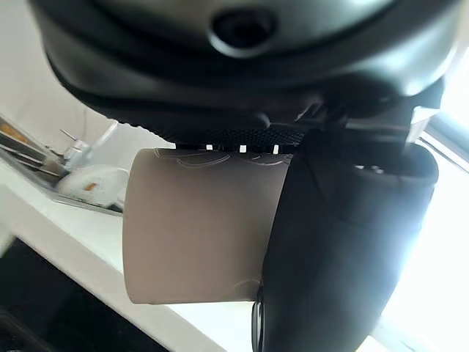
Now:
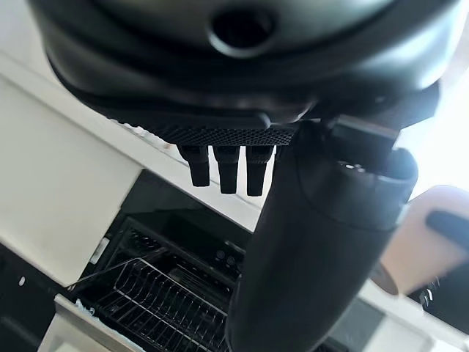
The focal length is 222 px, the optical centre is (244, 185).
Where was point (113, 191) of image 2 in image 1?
out of view
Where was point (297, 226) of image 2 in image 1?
on the gripper
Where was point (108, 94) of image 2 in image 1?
on the gripper
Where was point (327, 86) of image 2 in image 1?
on the gripper
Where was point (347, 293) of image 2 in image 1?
on the gripper
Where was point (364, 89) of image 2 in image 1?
on the gripper
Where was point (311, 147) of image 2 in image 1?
on the gripper
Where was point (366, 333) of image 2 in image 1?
out of view
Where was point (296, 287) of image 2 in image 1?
on the gripper
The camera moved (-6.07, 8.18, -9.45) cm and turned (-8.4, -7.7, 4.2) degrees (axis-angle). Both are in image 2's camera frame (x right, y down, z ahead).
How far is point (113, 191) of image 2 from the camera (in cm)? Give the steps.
Same point in image 1: out of view, so can't triangulate
Depth by eye ≈ 48.5 cm
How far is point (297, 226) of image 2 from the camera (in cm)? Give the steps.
Same point in image 1: it moves with the camera, so can't triangulate
Depth by eye ≈ 6.6 cm
